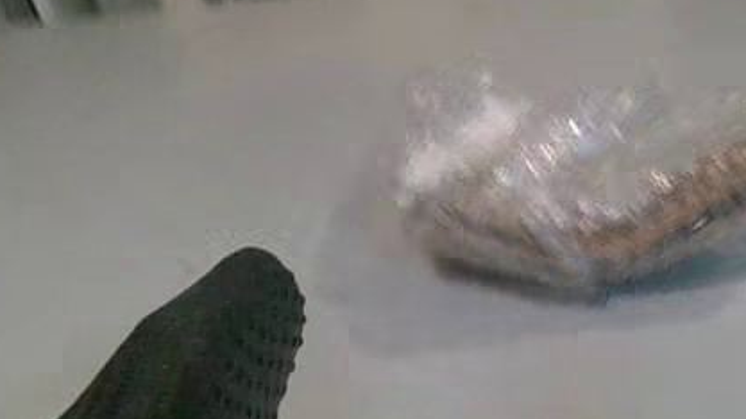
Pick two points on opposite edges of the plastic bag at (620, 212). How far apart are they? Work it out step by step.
Physical size ≈ 5.7 cm
Endpoints: (619, 282), (624, 87)
Size in the image = √((624 - 619)² + (282 - 87)²) = 195 px
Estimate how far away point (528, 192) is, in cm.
19.1
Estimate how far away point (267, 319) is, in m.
0.087
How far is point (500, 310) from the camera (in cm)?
20.9
